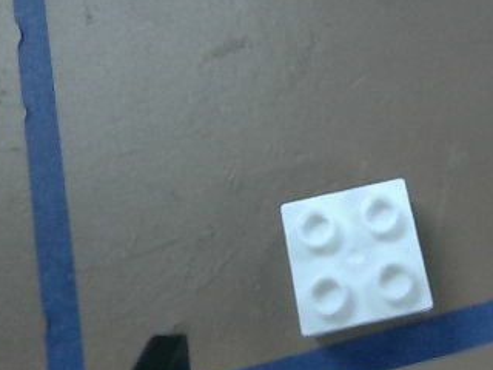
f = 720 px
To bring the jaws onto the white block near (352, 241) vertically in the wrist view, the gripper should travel 0.8 inches up.
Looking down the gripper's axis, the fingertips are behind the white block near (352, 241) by 0.5 inches.
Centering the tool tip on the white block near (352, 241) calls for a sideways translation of 0.4 inches left.
